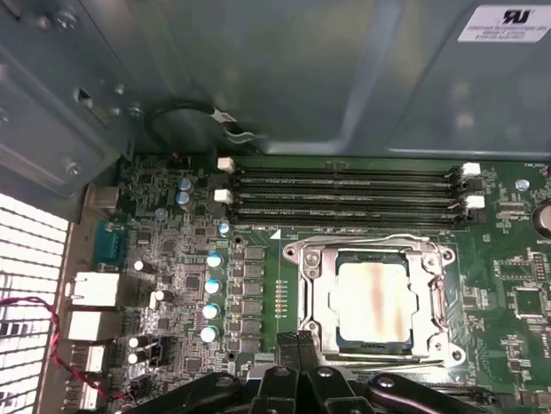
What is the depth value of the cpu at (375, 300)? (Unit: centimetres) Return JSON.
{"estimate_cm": 19.6}

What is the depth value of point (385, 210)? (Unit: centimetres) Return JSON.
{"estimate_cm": 21.7}

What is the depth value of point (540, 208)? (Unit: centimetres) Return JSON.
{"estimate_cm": 21.4}

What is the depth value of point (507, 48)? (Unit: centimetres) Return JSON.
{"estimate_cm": 13.6}

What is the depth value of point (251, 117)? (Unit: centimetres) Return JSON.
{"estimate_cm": 19.6}

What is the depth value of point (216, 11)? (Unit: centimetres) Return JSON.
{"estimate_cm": 12.6}

